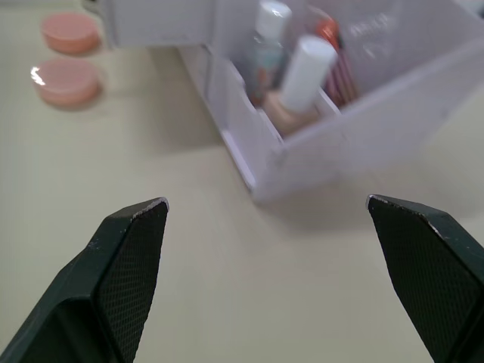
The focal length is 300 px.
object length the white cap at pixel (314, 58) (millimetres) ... 48
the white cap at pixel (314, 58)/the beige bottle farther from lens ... beige bottle
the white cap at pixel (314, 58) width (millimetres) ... 24
